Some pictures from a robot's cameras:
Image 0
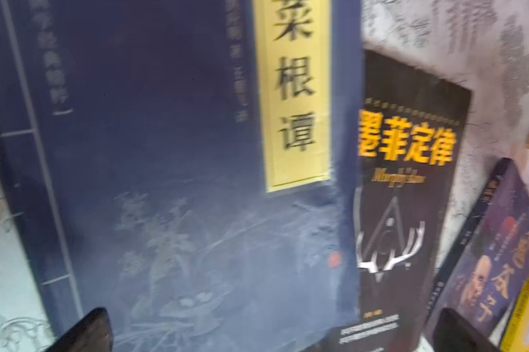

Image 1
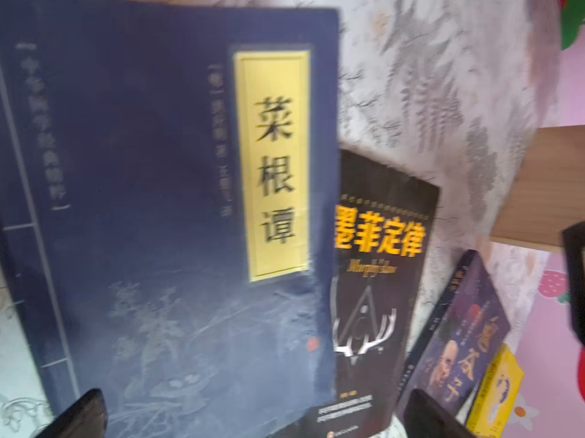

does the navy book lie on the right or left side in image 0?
left
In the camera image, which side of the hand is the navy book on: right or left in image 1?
left
